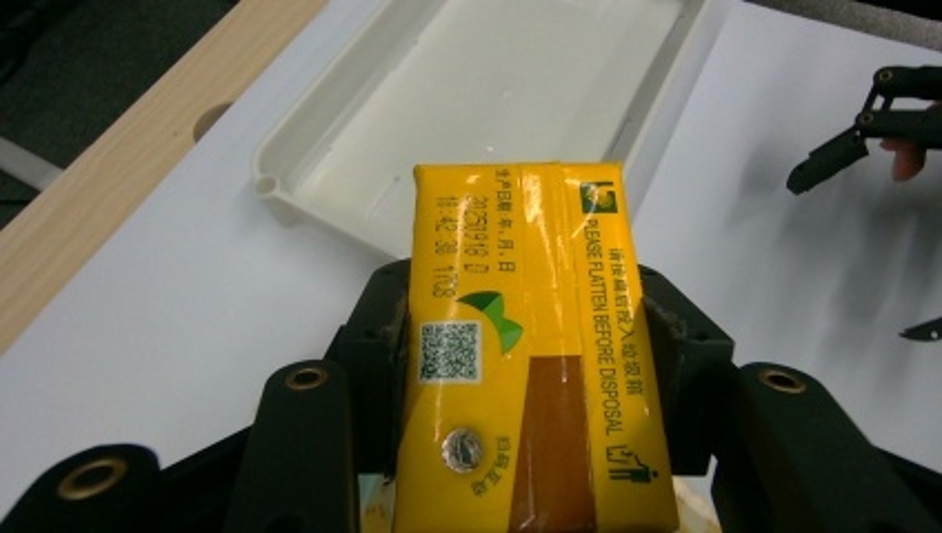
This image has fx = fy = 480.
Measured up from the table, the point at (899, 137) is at 6.8 cm.
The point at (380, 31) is 2.4 cm above the table.
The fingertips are 16.5 cm off the table.
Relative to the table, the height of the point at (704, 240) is 0.0 cm.
